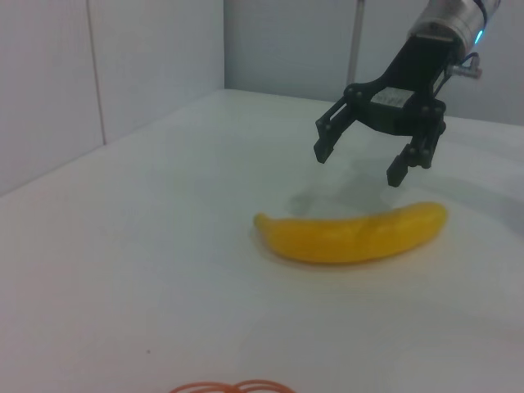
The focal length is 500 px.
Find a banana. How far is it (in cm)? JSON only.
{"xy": [353, 235], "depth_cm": 40.7}
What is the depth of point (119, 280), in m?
0.39
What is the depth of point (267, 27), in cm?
84.8
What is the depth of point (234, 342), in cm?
33.4
